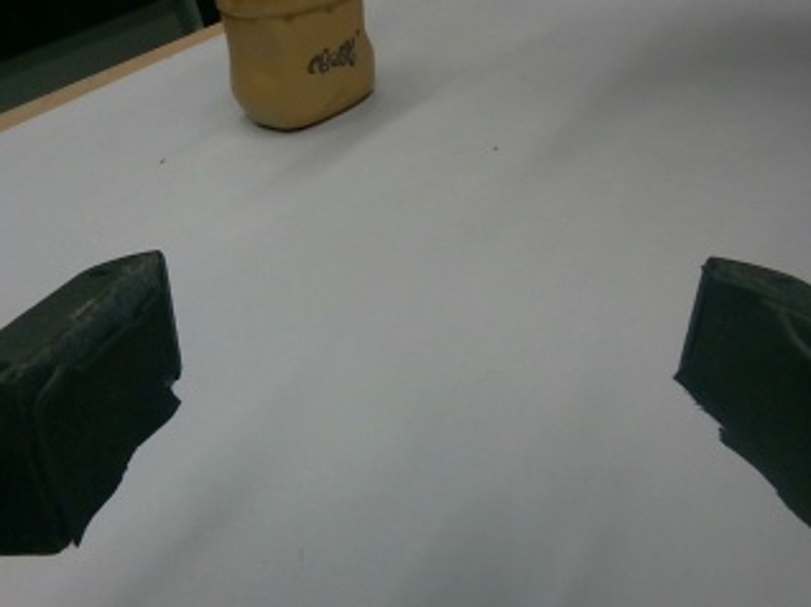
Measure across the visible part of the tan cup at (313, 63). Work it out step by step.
Real size ≈ 7.9 cm
Opposite edges: (230, 63), (373, 63)
Size in the image = 373 − 230 = 143 px
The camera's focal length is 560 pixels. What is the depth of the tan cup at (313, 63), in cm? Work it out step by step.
Distance = focal length × real size / size in the image = 560 × 7.9 / 143 = 30.9 cm
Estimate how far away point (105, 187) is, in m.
0.293
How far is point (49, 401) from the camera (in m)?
0.066
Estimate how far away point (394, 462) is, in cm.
15.6
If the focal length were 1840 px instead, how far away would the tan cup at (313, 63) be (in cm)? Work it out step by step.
Distance = focal length × real size / size in the image = 1840 × 7.9 / 143 = 101.7 cm
